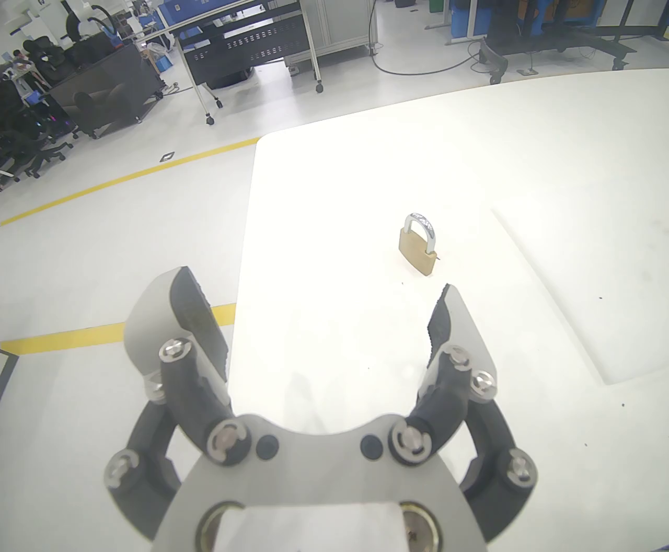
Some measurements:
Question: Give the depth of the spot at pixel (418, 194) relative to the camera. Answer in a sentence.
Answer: The spot at pixel (418, 194) appears at a camera distance of 31.7 cm.

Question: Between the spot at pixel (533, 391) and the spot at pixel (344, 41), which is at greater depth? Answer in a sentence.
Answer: Between the spot at pixel (533, 391) and the spot at pixel (344, 41), the more distant from the lens is the spot at pixel (344, 41).

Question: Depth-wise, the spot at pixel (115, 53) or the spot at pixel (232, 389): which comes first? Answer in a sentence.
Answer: In the comparison between the spot at pixel (115, 53) and the spot at pixel (232, 389), the closer to the camera is the spot at pixel (232, 389).

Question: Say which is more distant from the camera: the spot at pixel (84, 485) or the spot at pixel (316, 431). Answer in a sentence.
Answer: Measured from the camera, the farther of the spot at pixel (84, 485) and the spot at pixel (316, 431) is the spot at pixel (84, 485).

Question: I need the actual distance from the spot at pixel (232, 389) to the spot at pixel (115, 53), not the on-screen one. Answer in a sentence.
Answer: From the spot at pixel (232, 389) to the spot at pixel (115, 53) it is 416.7 cm.

